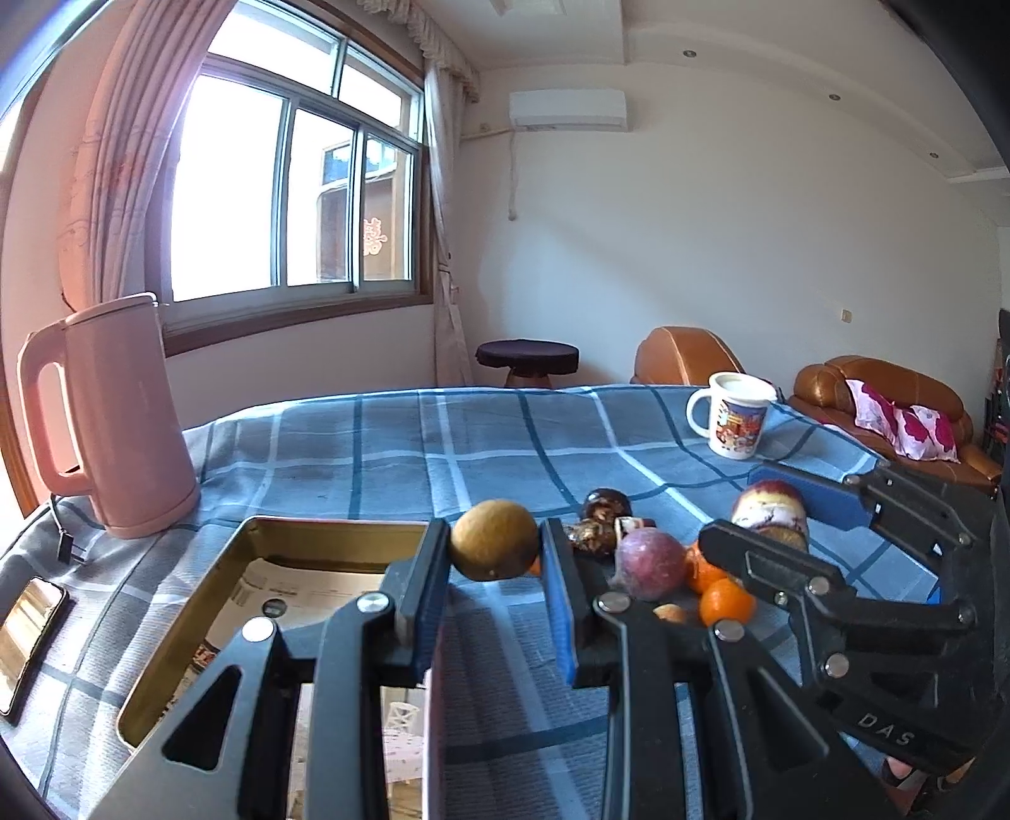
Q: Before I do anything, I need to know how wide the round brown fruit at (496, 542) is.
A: Roughly 1.0 in
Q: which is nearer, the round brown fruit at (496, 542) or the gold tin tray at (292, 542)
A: The round brown fruit
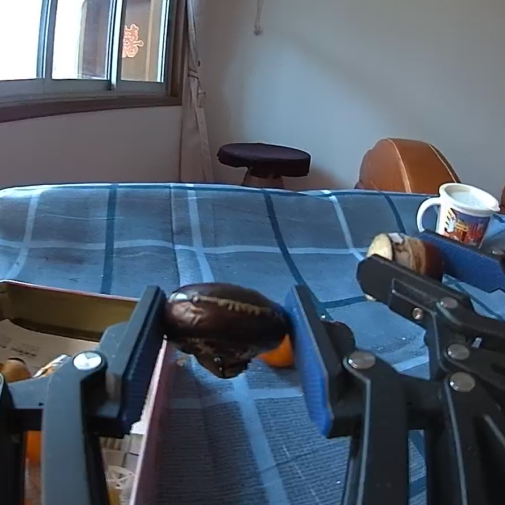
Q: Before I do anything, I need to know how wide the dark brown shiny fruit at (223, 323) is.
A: Roughly 1.3 in
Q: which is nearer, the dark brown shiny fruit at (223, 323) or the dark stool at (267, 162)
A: The dark brown shiny fruit
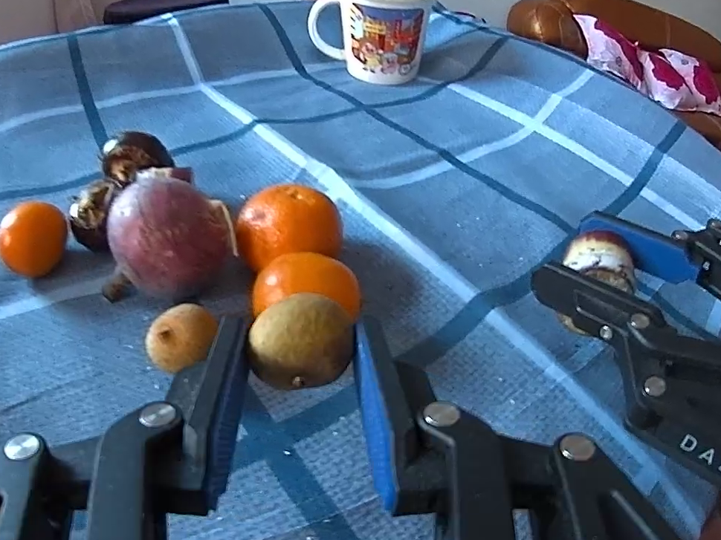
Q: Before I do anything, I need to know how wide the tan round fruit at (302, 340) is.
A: Roughly 1.0 in
